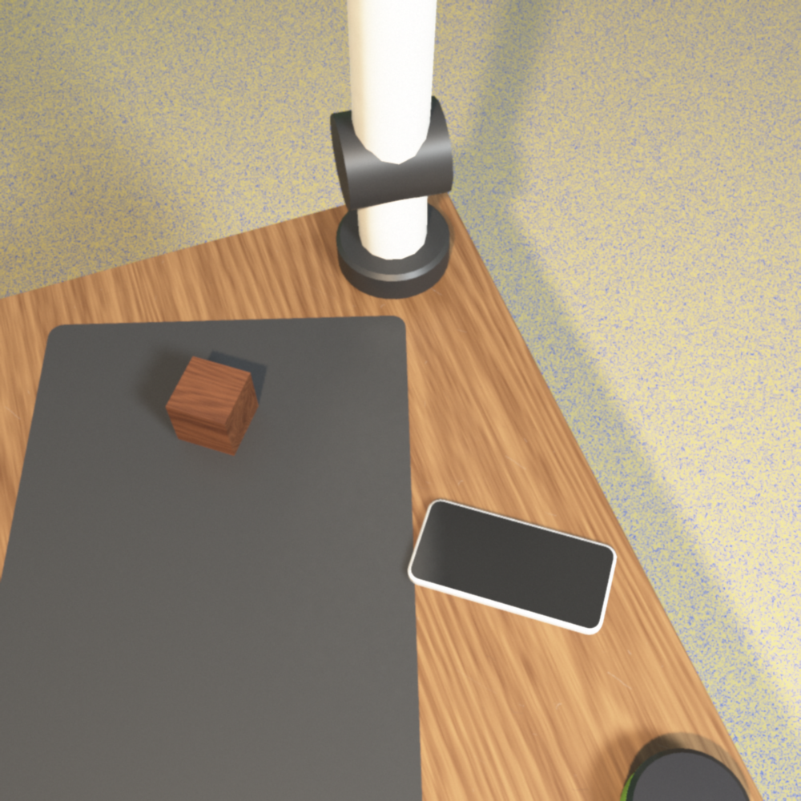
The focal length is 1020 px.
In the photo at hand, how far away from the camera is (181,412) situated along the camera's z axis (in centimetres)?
82.4

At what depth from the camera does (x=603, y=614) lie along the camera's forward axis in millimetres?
776

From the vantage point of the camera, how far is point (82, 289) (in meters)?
0.959

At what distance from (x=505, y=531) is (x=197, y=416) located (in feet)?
0.866

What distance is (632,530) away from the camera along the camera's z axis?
1714 mm

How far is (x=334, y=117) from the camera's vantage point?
83.1 centimetres

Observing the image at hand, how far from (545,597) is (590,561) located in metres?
0.048

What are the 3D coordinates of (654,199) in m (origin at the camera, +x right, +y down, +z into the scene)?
(0.527, -0.416, 2.108)

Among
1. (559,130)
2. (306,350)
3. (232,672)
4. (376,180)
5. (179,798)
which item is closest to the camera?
(179,798)

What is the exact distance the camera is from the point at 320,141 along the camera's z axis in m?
2.209

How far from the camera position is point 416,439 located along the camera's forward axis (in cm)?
86.8

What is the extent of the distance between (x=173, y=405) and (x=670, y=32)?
1963 mm

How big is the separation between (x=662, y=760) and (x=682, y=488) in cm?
111.0

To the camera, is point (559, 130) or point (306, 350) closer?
point (306, 350)

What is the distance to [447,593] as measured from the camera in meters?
0.795

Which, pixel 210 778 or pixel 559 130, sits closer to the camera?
pixel 210 778

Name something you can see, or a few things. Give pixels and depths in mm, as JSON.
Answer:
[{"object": "phone", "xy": [513, 566], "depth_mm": 796}]

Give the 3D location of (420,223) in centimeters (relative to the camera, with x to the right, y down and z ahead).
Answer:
(1.8, -15.8, 90.8)
